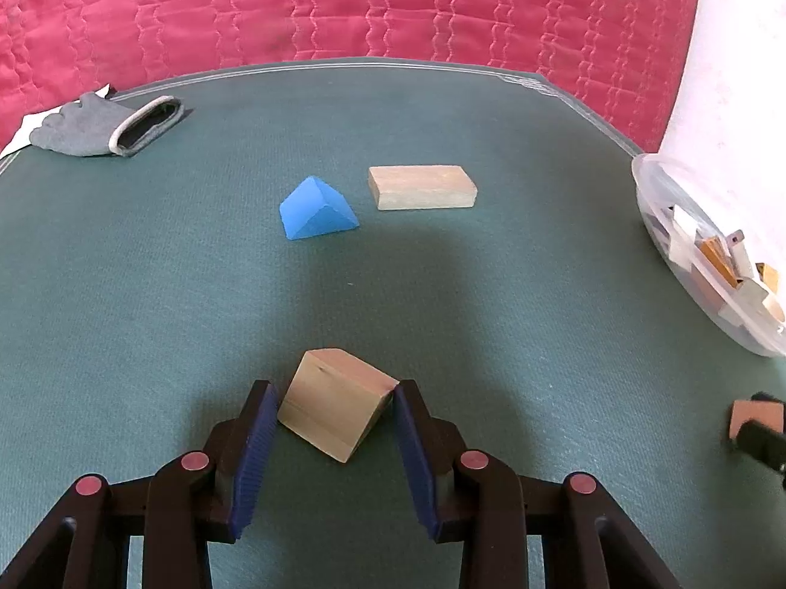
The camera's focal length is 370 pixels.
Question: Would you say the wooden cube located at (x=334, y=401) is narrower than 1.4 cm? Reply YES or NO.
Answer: NO

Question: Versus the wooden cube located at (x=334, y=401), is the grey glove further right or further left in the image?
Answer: left

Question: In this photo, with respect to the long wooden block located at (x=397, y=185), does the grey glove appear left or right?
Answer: left

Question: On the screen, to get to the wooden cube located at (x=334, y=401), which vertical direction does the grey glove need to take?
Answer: down

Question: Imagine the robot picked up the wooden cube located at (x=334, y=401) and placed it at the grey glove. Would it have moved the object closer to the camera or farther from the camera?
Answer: farther

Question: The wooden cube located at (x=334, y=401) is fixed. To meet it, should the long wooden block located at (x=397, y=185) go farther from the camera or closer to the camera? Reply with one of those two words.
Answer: closer

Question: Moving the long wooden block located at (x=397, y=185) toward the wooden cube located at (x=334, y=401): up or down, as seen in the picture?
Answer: down

